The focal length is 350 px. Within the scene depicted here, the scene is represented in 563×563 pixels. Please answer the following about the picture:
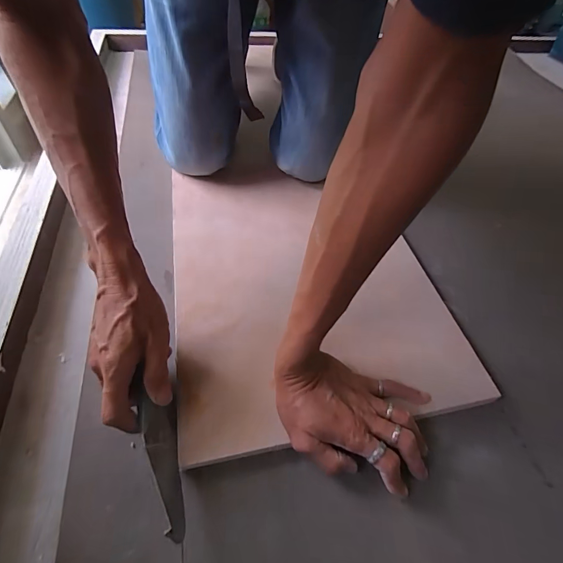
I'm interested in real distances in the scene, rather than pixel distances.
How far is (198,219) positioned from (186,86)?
18.2 centimetres

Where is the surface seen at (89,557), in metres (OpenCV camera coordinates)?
(-0.155, 0.221, 0.293)

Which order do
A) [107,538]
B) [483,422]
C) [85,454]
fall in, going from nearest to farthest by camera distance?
[107,538], [85,454], [483,422]

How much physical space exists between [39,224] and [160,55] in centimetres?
27.9

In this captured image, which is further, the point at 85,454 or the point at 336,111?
the point at 336,111

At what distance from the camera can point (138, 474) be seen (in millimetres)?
330

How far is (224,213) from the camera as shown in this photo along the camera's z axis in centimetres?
53.7

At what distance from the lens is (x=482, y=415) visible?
0.379m

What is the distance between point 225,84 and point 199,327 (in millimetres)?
354

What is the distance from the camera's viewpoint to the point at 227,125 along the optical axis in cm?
54.2

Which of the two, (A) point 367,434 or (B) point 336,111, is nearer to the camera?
(A) point 367,434

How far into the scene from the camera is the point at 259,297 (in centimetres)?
44.8

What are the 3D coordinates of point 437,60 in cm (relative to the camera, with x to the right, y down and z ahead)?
(7.8, -11.1, 16.9)

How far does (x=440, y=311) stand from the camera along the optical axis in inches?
17.79

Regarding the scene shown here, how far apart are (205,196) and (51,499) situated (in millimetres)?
415

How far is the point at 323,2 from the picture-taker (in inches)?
16.12

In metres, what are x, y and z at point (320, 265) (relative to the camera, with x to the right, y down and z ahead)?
(0.030, -0.013, 0.268)

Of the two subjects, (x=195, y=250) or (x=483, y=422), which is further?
(x=195, y=250)

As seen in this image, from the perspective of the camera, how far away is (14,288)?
40.1 centimetres

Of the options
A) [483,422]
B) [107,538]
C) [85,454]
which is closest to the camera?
[107,538]

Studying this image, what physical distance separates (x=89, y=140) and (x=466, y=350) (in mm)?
458

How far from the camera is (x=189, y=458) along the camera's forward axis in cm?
32.6
